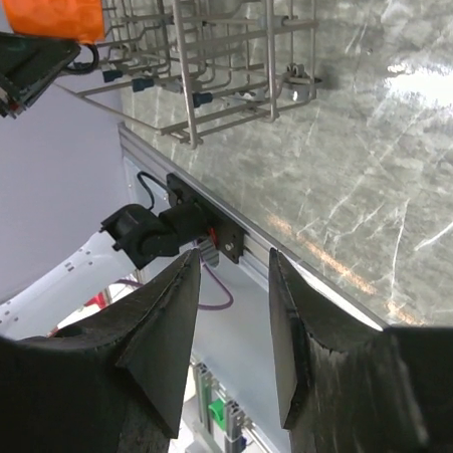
the dish rack at pixel (x=209, y=36) L-R distance from jaws ... left: 42 mm
the dish rack at pixel (x=209, y=36) camera depth ... 467 mm
